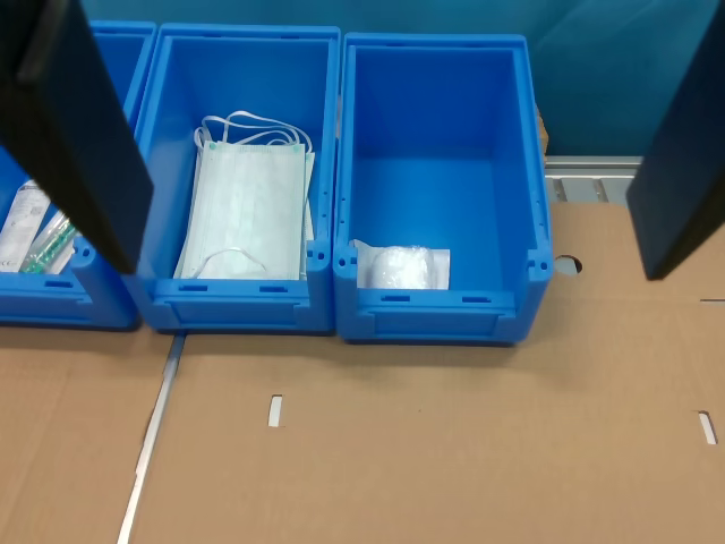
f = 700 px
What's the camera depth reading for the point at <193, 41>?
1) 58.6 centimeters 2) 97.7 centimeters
1
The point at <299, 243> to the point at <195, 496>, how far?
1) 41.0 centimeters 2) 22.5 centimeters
2
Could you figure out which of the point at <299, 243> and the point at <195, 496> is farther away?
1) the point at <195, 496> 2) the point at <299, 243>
2
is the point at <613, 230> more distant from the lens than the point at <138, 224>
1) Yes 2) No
1
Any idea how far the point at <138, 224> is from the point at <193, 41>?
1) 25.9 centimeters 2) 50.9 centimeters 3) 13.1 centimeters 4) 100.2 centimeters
2
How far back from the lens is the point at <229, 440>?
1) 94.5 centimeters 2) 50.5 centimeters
2
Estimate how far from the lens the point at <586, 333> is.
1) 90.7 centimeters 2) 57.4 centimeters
2
